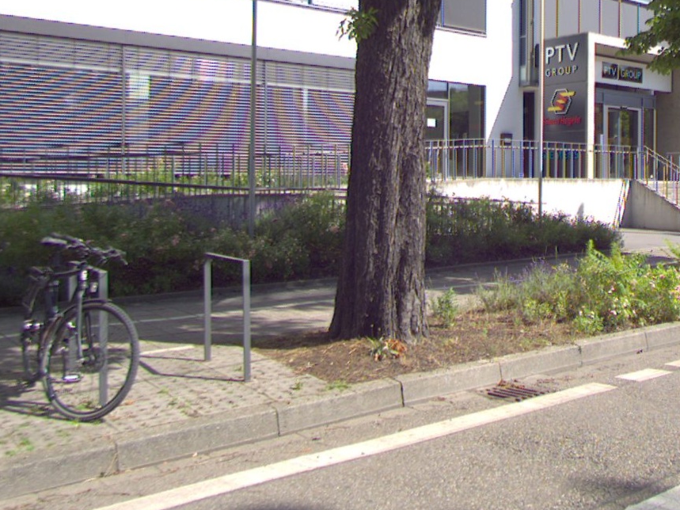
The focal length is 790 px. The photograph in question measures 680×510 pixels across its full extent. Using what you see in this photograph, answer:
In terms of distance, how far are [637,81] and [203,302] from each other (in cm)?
2018

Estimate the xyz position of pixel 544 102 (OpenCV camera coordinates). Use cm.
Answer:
(612, -436, 2268)

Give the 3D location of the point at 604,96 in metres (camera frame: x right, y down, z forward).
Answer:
(8.49, -4.86, 23.99)

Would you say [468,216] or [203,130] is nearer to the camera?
[468,216]

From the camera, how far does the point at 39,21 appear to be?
54.1ft

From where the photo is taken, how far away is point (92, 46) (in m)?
17.1

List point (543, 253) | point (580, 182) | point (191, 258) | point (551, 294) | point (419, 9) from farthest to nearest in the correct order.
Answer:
point (419, 9), point (580, 182), point (543, 253), point (191, 258), point (551, 294)

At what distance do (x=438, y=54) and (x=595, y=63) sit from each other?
17.9 ft

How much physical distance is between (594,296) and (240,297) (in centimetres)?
444

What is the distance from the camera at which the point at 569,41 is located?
21.7m

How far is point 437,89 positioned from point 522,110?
14.7ft

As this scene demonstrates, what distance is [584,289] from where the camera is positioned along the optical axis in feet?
24.8

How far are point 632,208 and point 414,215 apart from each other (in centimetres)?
927

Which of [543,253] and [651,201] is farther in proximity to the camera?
[651,201]

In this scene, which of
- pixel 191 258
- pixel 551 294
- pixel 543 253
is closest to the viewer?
pixel 551 294

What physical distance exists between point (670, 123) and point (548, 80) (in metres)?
6.25

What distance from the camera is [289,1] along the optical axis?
6133 mm

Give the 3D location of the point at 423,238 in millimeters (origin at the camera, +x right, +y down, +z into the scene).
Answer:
(1384, -259, 12837)

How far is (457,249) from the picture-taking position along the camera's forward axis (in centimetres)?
1322

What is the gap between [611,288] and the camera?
8.01 m

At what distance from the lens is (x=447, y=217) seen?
1356 cm

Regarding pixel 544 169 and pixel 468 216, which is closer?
pixel 468 216

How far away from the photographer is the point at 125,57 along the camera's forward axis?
1750cm
